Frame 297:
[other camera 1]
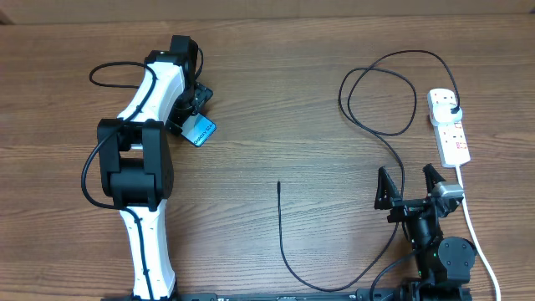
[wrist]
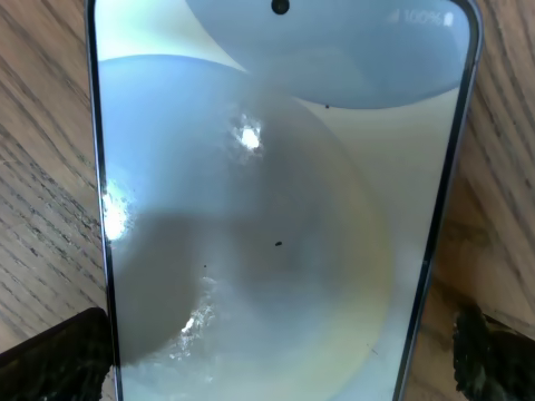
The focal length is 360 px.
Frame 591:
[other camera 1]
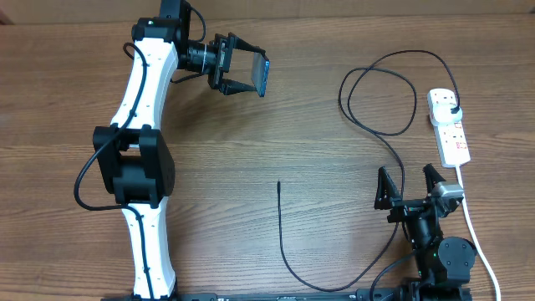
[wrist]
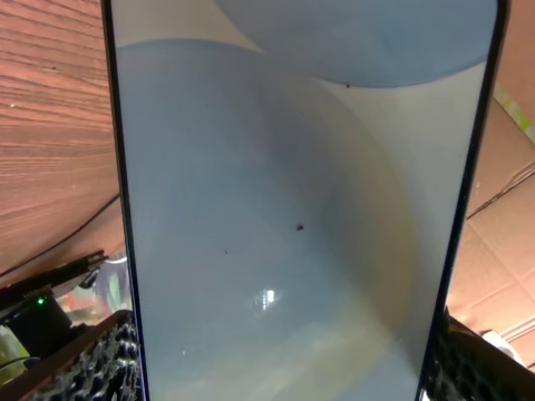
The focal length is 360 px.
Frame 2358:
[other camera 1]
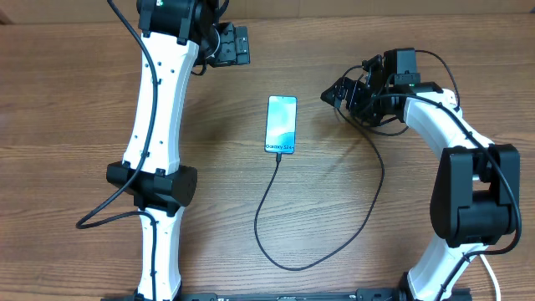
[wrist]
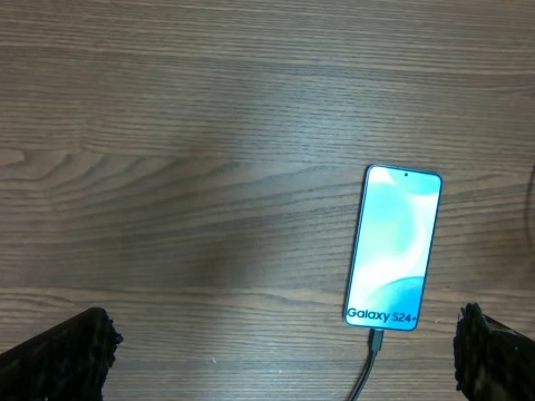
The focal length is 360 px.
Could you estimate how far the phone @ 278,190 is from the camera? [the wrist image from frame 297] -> 88 millimeters
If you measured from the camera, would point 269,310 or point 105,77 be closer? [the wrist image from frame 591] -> Point 269,310
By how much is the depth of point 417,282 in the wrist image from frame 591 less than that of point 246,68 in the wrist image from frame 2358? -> 249 millimeters
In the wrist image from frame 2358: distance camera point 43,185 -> 332 millimeters
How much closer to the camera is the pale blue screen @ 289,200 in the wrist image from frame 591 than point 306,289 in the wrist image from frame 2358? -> 273 millimeters
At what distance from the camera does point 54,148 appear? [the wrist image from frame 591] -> 320 millimeters
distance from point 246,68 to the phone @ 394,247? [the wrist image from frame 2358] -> 218 millimeters
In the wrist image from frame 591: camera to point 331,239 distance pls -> 79 millimeters
